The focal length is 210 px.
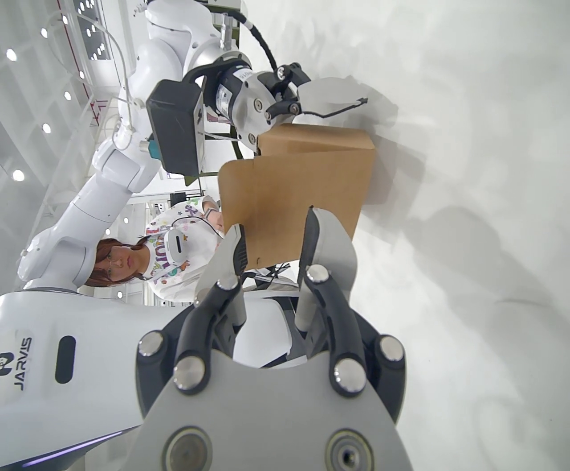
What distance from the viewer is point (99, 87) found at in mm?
5436

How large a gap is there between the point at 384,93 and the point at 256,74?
118 mm

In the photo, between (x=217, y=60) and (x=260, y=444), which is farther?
(x=217, y=60)

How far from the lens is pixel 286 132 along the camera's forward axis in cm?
17.9

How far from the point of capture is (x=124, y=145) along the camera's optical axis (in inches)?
14.15

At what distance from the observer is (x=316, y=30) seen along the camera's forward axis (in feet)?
0.76

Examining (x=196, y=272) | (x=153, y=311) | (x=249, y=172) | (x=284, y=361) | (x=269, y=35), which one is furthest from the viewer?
(x=196, y=272)

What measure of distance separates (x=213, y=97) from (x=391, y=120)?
182 mm

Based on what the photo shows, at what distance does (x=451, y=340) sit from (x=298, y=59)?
346mm

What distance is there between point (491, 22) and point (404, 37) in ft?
0.20

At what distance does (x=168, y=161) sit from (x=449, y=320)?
0.26 m

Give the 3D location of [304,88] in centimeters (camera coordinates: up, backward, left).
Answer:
(10.4, -16.4, -1.8)

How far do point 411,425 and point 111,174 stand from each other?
608 millimetres

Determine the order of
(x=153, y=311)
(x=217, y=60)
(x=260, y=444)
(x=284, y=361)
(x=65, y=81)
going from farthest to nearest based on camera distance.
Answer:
(x=65, y=81)
(x=284, y=361)
(x=153, y=311)
(x=217, y=60)
(x=260, y=444)

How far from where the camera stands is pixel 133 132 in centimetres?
32.9

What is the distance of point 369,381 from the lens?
0.06 metres

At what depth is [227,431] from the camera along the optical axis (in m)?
0.04

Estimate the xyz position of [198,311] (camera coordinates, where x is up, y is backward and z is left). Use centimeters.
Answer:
(-3.1, -7.3, 2.9)

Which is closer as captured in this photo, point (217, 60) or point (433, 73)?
point (433, 73)

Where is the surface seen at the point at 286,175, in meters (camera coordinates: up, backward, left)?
(0.028, -0.129, -0.003)

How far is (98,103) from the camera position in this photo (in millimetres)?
5679

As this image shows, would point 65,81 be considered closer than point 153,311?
No

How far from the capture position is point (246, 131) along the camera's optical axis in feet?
0.78
